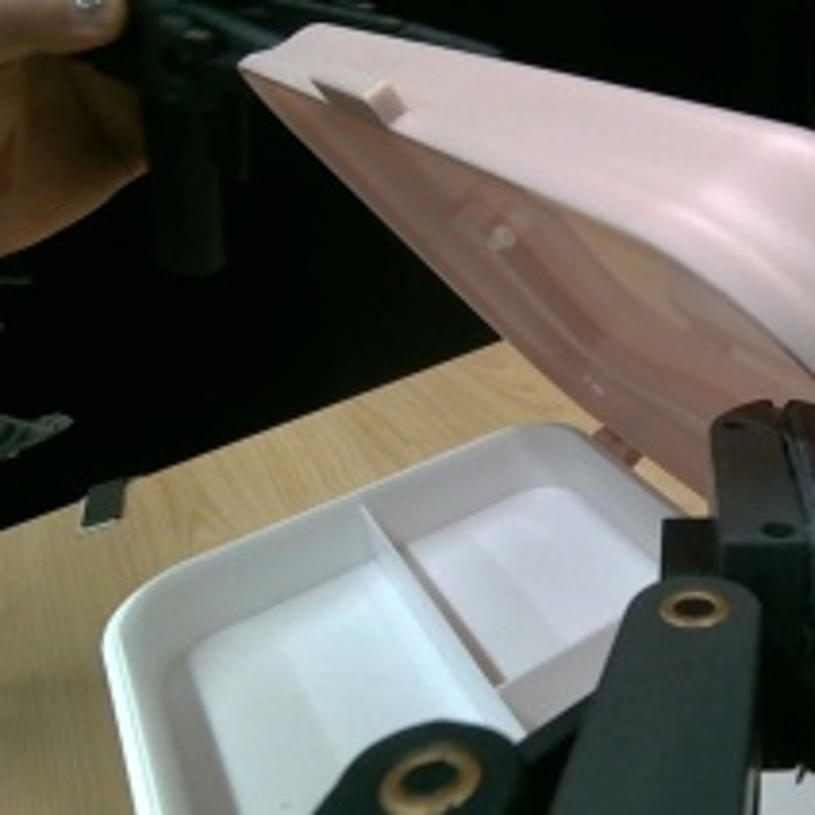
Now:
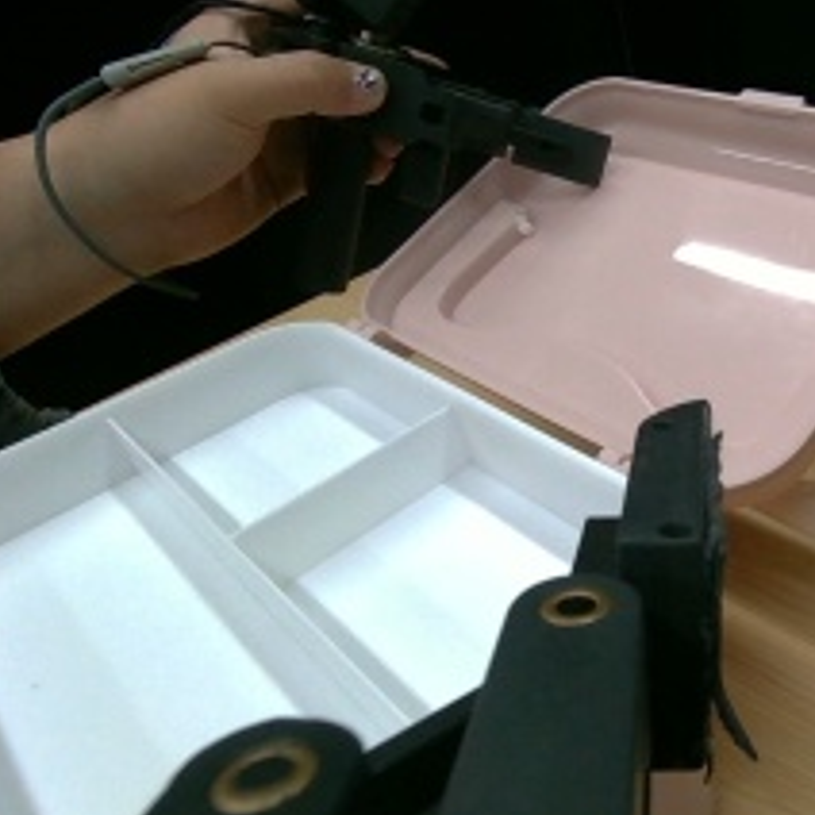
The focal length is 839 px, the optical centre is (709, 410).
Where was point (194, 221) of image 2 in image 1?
moved
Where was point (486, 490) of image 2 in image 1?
hidden
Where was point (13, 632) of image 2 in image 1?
[258, 728]
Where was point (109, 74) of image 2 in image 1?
moved
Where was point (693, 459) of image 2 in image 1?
on the gripper
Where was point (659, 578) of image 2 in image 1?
on the gripper
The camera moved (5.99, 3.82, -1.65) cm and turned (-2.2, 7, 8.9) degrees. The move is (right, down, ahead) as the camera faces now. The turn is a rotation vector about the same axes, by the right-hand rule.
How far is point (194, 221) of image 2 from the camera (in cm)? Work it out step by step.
Match in image 1: it moved, so can't triangulate
Depth by eye ≈ 33.9 cm
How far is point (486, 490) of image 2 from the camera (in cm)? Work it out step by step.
Match in image 1: hidden, so can't triangulate
Depth by eye ≈ 26.5 cm
